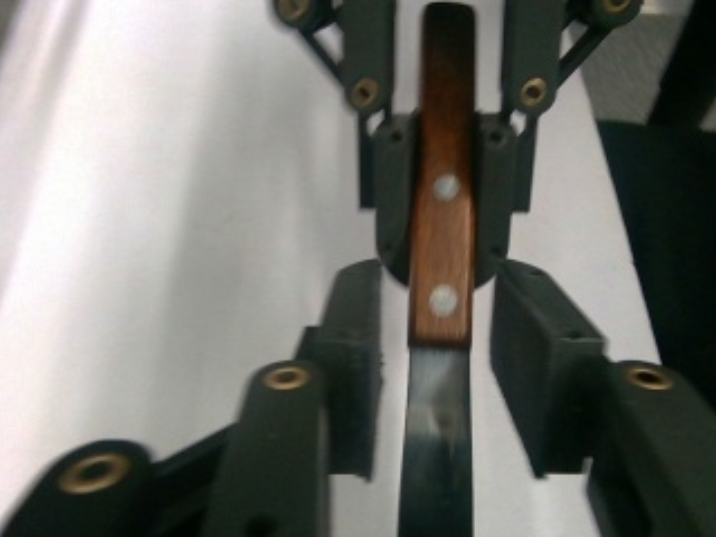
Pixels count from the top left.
Question: Is it the case that the point at x=576, y=401 lies farther from the camera than the point at x=708, y=204? Answer in JSON.
Answer: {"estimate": false}

Question: Is the knife @ x=441, y=224 set back farther from the camera than the point at x=560, y=193? Answer in JSON.
Answer: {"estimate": false}

Question: So how far away from us is the point at x=670, y=68 in this picture, in cm? Answer in JSON.
Answer: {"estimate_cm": 39.0}

Question: is the point at x=79, y=48 behind the point at x=676, y=86 depth-wise
Answer in JSON.
Answer: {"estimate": false}

Question: Camera distance of the point at x=224, y=166, in cm? Answer in JSON.
Answer: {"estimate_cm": 20.0}

Question: Tell me the distance between the point at x=224, y=166 and the knife @ x=441, y=224. Give it in cm. Answer in JSON.
Answer: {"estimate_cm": 13.3}

Question: Give the 3D distance separating the point at x=676, y=86 and the point at x=576, y=401. Give it in cm. Answer in JSON.
Answer: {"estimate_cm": 43.8}

